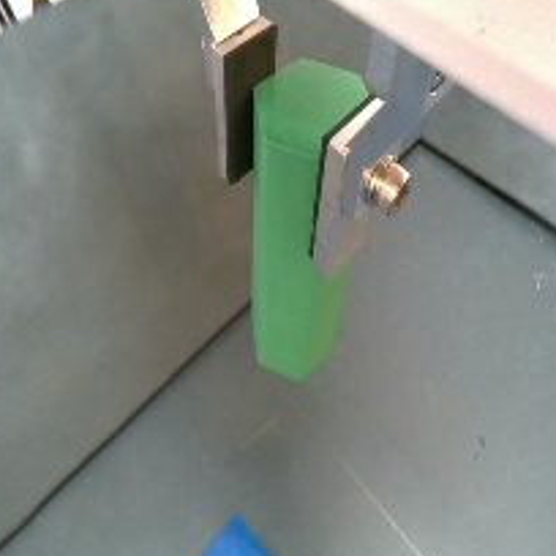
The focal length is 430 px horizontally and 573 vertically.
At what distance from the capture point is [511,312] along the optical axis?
34.2 cm

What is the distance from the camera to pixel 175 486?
0.279 m

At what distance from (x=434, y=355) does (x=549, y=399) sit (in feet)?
0.255

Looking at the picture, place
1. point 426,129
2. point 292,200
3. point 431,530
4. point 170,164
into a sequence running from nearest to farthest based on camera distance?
1. point 292,200
2. point 431,530
3. point 170,164
4. point 426,129

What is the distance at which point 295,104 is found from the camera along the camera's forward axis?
0.140 m

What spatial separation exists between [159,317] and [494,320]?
0.257 m

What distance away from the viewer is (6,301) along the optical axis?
260mm

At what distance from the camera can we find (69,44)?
28.0 centimetres

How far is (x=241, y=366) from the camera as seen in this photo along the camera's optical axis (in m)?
0.323

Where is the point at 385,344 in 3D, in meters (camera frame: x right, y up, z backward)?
(0.082, -0.038, -0.330)

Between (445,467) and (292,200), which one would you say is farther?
(445,467)

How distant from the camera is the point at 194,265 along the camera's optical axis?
322 millimetres

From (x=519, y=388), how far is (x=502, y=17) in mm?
293

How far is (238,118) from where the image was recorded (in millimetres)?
149

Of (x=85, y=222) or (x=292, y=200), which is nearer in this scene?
(x=292, y=200)

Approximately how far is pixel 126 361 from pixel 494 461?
0.832 ft

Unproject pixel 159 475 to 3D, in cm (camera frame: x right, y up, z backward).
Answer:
(-8.0, -10.0, -28.2)

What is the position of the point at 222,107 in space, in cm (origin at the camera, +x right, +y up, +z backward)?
(-1.9, 4.3, -14.3)

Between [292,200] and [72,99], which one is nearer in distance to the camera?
[292,200]

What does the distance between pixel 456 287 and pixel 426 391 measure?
0.082m

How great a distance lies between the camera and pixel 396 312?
1.132ft

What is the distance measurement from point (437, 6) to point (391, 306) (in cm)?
29.0

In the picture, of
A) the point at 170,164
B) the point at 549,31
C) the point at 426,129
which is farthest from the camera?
the point at 426,129
